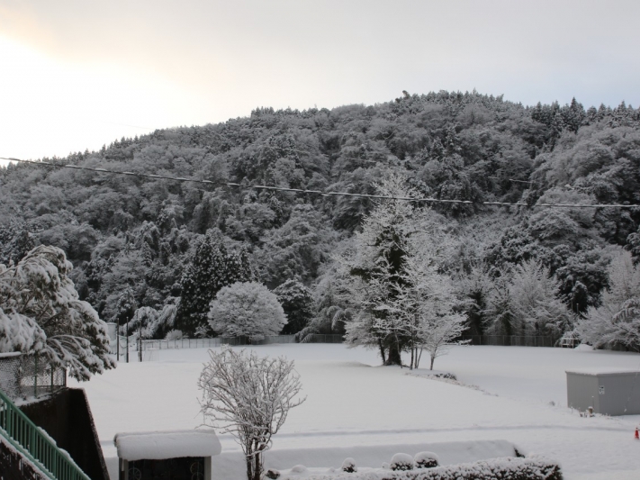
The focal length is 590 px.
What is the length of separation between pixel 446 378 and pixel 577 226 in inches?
1447

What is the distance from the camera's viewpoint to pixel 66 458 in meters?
7.87

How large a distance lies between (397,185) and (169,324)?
116ft

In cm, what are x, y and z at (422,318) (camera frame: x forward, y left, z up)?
(2622, -454, -346)

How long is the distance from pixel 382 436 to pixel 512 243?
4666cm

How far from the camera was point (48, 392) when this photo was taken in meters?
10.2

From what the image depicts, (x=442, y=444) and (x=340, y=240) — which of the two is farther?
(x=340, y=240)

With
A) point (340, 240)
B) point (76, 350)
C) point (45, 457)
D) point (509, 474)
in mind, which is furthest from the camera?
point (340, 240)

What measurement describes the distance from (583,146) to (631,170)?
20.3 ft

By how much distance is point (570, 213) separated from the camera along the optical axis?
5409 cm

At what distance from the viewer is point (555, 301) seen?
46.2 m

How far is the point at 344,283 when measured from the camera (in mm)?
30520

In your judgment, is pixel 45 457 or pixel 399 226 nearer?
pixel 45 457

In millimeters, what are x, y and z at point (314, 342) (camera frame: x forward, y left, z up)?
(56257, 511, -9720)

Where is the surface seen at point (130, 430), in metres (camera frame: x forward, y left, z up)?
(11.98, 3.82, -3.82)

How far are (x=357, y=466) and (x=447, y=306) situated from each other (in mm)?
17757

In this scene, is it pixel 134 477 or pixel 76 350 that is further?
pixel 76 350

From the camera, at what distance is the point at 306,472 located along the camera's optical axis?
8.97m

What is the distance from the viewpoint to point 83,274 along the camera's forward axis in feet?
218

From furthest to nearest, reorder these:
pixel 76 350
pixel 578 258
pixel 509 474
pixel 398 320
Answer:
1. pixel 578 258
2. pixel 398 320
3. pixel 76 350
4. pixel 509 474

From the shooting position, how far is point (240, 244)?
67.3m

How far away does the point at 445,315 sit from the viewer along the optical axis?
1071 inches

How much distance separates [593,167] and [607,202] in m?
5.33
